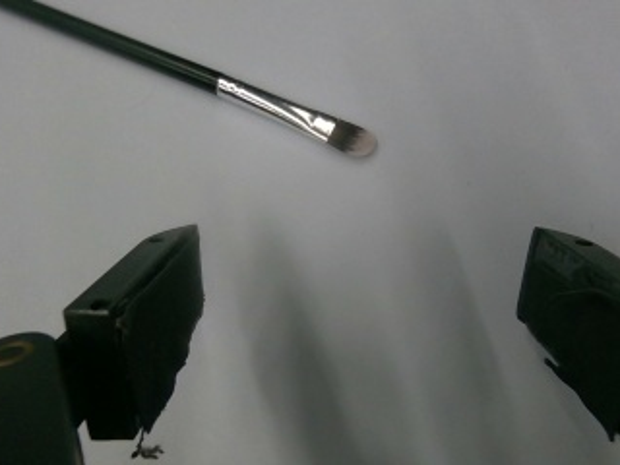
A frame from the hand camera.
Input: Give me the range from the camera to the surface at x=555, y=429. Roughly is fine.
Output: 4 inches
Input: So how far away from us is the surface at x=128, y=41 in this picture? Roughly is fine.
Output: 6 inches
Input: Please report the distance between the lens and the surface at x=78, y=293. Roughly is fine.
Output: 5 inches
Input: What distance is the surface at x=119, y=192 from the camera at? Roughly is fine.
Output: 5 inches
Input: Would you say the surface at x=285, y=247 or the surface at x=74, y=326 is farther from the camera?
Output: the surface at x=285, y=247
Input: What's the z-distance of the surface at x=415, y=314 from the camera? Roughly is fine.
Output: 5 inches
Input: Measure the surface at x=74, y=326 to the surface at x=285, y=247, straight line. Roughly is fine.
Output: 3 inches
